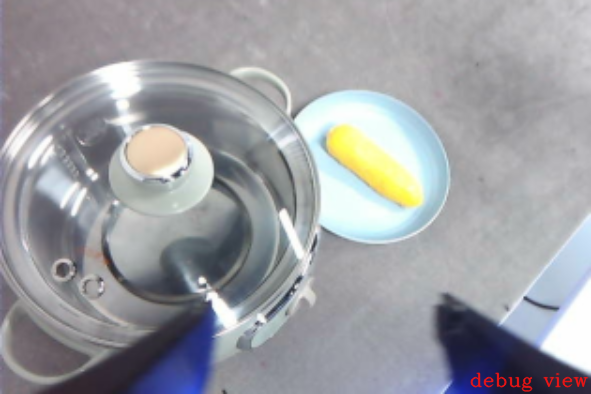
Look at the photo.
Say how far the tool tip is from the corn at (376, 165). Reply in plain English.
About 39.5 cm from the corn at (376, 165).
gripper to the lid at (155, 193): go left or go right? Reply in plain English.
Left, as far as I can tell.
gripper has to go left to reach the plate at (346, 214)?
no
